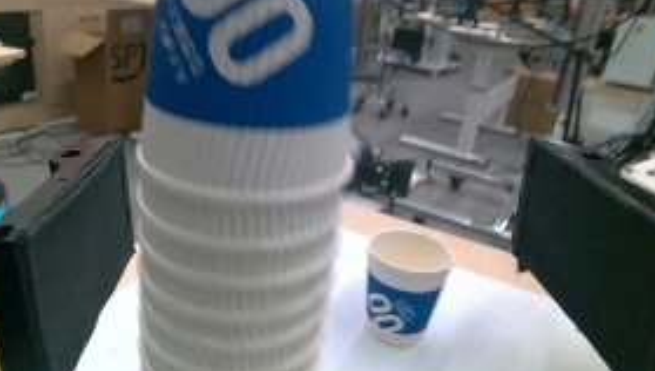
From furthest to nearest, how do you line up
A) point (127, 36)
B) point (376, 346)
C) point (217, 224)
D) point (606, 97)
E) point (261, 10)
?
point (606, 97), point (127, 36), point (376, 346), point (217, 224), point (261, 10)

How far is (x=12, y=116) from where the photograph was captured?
2.444m

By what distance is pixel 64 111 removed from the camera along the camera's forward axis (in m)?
2.703

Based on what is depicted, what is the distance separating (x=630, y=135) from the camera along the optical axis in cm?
291.4

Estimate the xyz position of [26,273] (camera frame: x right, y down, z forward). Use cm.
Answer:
(-3.9, 1.1, 6.3)

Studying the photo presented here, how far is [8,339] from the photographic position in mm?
65

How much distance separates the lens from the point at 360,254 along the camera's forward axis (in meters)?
0.651

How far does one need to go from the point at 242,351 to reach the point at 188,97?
0.092m

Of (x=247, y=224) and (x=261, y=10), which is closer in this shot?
(x=261, y=10)

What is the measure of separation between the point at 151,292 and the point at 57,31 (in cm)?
284.0

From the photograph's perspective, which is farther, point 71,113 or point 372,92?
point 372,92

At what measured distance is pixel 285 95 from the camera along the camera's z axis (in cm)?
15.0

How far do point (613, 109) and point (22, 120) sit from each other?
460.2cm

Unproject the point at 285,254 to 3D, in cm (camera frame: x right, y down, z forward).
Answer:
(-1.4, 2.3, 17.0)

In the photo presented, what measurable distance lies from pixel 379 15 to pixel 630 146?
2339mm

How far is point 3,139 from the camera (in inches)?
93.55

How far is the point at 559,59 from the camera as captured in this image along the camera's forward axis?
5.448 ft

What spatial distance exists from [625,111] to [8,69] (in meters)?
4.658

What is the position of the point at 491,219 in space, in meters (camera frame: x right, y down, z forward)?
(0.687, 0.140, 2.240)

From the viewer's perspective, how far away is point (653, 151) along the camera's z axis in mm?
2770

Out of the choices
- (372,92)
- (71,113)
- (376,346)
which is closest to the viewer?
(376,346)

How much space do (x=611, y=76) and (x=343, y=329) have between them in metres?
5.569

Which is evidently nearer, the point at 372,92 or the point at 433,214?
the point at 433,214
